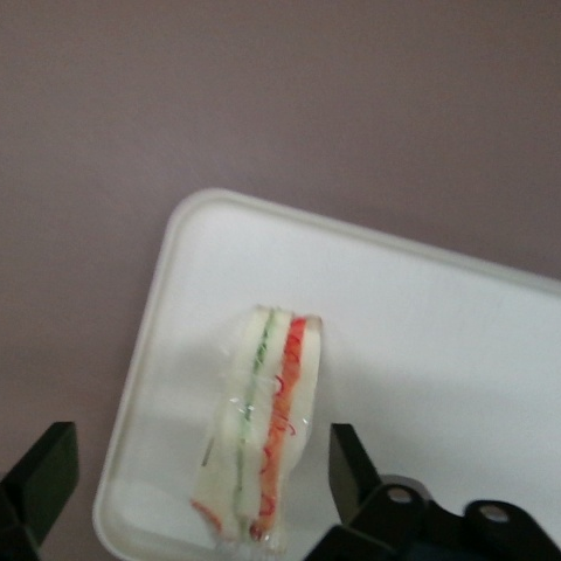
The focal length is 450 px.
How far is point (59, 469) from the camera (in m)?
0.134
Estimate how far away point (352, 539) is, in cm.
8.4
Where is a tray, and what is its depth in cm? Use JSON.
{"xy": [448, 339], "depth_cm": 31.5}
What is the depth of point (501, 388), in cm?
31.5
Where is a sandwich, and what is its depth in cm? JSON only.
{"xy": [261, 438], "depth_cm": 25.0}
